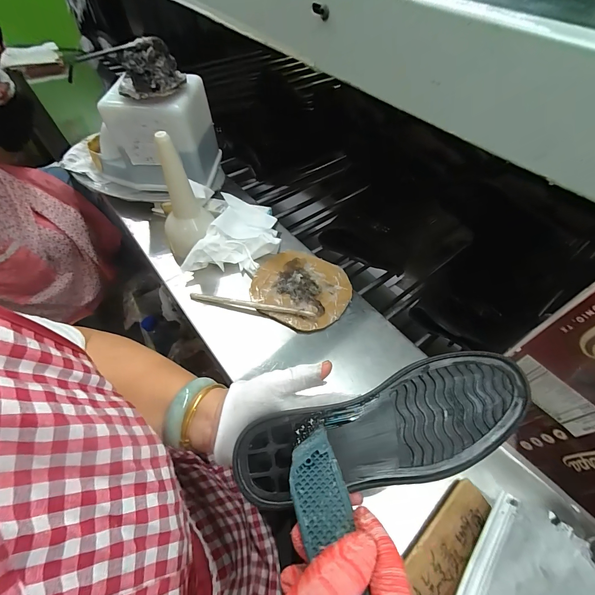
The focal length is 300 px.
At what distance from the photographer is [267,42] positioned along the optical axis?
1.379 feet

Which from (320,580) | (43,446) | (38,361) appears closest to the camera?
(320,580)

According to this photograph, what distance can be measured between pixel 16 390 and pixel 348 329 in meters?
0.381

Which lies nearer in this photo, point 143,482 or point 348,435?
point 143,482

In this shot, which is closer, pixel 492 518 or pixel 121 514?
pixel 121 514

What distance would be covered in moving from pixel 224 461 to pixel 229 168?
2.287 feet

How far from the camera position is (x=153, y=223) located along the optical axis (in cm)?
60.7

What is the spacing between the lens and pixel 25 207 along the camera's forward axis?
80.9 cm

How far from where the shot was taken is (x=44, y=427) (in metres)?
0.178

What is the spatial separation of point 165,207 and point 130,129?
0.150m

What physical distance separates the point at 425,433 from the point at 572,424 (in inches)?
5.98

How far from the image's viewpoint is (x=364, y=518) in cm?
17.2

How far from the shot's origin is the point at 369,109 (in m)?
0.765

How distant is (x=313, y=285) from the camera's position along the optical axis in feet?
1.588

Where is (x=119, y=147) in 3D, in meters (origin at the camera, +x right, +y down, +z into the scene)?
(-0.331, -0.280, 0.566)

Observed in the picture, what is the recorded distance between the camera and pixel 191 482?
36.7 cm

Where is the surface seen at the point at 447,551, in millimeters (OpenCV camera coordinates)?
(147, 249, 298)

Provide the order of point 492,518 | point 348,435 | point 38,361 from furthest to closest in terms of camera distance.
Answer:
point 492,518, point 348,435, point 38,361

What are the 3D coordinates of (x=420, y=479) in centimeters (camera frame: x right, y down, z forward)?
(10.0, 14.8, 24.7)

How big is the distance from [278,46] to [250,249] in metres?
0.280

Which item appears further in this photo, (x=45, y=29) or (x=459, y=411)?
(x=45, y=29)

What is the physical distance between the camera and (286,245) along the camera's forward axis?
56.0 cm

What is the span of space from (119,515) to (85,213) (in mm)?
1009
